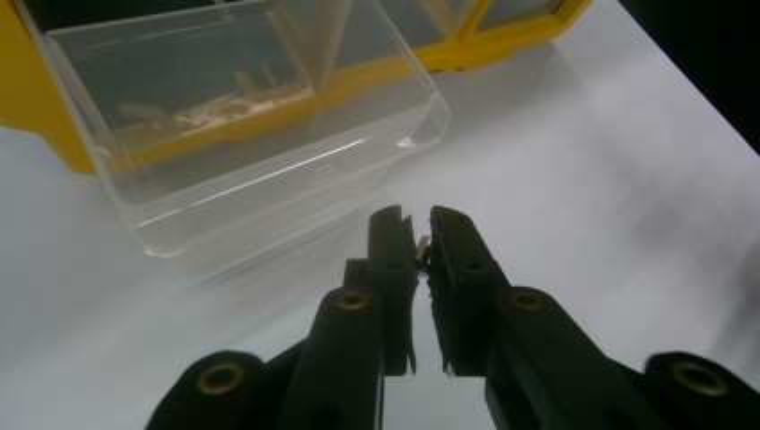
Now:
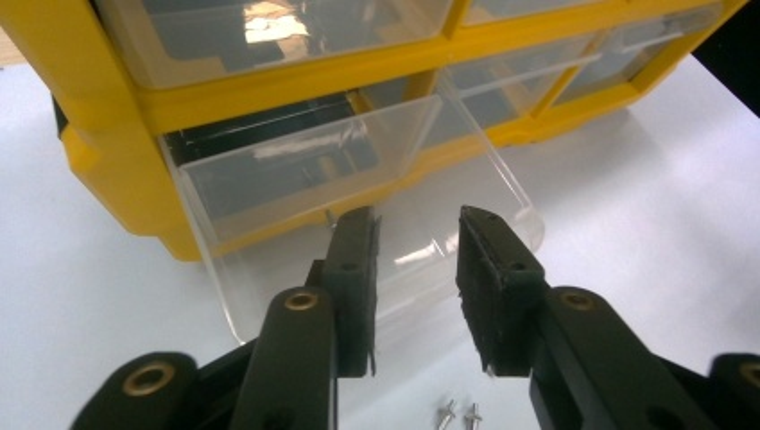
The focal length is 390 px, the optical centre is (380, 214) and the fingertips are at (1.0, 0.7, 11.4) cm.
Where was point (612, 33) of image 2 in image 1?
out of view
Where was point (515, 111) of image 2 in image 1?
[441, 34]
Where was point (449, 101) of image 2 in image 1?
[364, 2]
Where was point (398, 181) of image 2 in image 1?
[322, 98]
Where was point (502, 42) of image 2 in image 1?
out of view
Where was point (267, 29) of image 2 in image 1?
out of view
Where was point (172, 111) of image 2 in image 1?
out of view
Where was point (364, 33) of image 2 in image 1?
out of view
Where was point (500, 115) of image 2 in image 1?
[427, 37]
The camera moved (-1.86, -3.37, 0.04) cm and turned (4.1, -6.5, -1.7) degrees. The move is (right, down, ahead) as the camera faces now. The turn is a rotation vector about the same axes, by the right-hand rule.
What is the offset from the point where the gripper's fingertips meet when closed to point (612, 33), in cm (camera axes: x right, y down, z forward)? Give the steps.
Match in image 1: out of view, so can't triangulate
Estimated depth: about 21.9 cm
Right of the camera: about 13.2 cm
Down from the camera: about -10.3 cm
Offset = (right, down, depth) - fingertips = (13.2, -10.3, 21.9) - (1.0, 0.7, 11.4) = (12.2, -11.0, 10.5) cm
Between the fingers? no
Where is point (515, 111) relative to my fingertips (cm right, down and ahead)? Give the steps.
Match in image 1: (441, 34)
Lens distortion: small
Without the rotation = (441, 34) rotated by (-4.1, 6.5, 1.7) degrees = (490, 65)
Shift in y = 65 - 111 = -46 px
Pixels from centre = 65 - 214 = -149 px
Depth = (focal length * move down - pixels from centre * move ahead) / shift = (390 * (-3.37) - (-149) * 0.04) / (-46) = (-1314.3 - (-5.96)) / (-46) = -1308.34 / (-46) = 28.4 cm
Right of the camera = (x - centre x) * depth / focal length = (515 - 380) * 28.4 / 390 = 9.8 cm
Down from the camera = (y - centre y) * depth / focal length = (111 - 214) * 28.4 / 390 = -7.5 cm
Offset = (right, down, depth) - fingertips = (9.8, -7.5, 28.4) - (1.0, 0.7, 11.4) = (8.8, -8.2, 17.0) cm
Between the fingers? no
